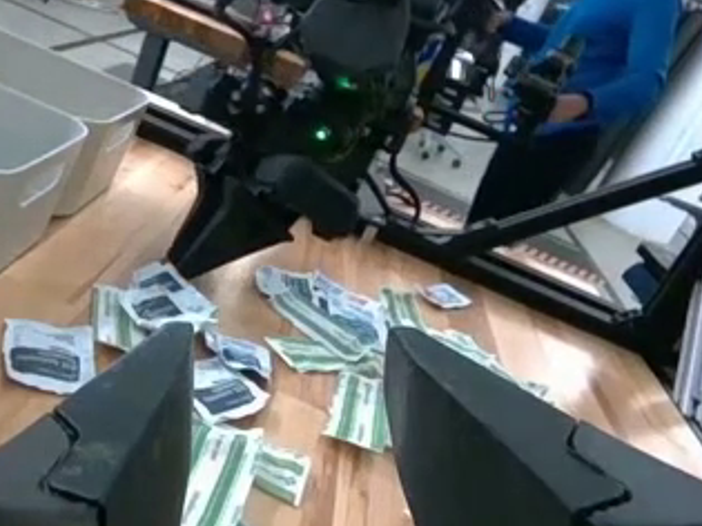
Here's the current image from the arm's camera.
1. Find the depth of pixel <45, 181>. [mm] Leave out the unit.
410
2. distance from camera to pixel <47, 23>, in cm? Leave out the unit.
310.4
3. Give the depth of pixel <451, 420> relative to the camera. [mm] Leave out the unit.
85
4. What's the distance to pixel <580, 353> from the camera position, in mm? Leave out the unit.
720
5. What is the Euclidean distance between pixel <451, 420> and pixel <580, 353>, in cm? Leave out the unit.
66.9
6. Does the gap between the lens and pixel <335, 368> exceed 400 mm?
yep
